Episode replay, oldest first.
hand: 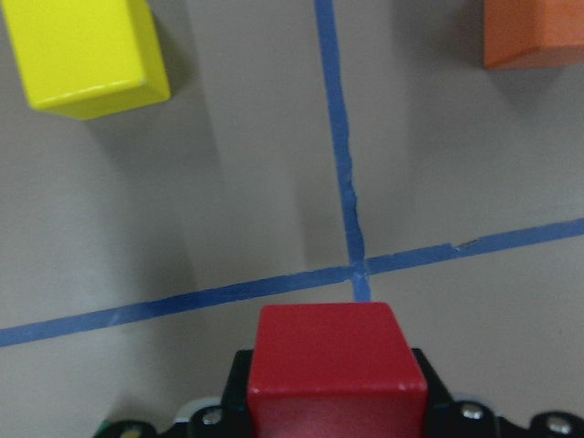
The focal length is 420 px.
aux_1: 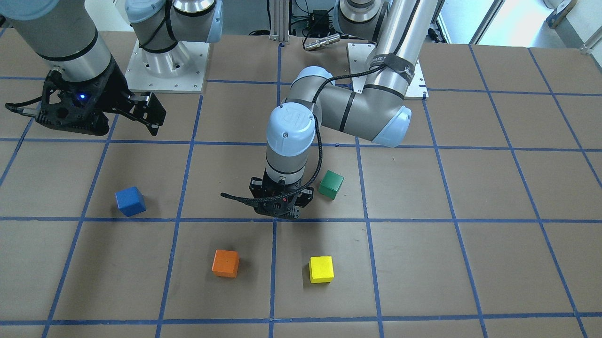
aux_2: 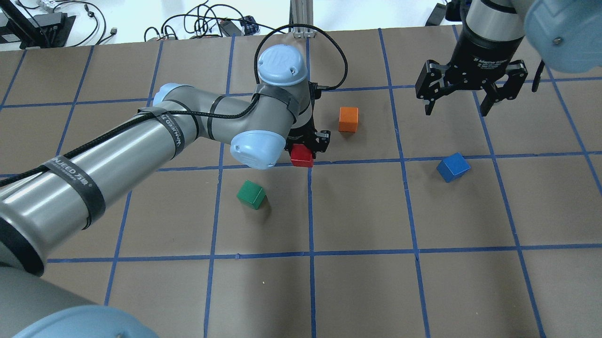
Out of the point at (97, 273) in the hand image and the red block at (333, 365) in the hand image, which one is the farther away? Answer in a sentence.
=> Of the point at (97, 273) in the hand image and the red block at (333, 365) in the hand image, the more remote from the camera is the point at (97, 273) in the hand image.
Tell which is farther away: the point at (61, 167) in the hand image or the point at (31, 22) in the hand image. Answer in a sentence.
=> Seen from the camera, of the point at (61, 167) in the hand image and the point at (31, 22) in the hand image the further one is the point at (61, 167) in the hand image.
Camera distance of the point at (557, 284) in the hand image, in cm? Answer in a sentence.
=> The camera is separated from the point at (557, 284) in the hand image by 23.3 centimetres.
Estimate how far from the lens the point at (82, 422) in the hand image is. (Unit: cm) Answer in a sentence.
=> The z-distance from the camera to the point at (82, 422) in the hand image is 22.8 centimetres.
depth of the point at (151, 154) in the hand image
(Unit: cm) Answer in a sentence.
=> Measured from the camera, the point at (151, 154) in the hand image is 21.2 centimetres away.
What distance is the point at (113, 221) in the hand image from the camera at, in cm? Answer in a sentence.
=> The distance between the camera and the point at (113, 221) in the hand image comes out to 21.6 centimetres.
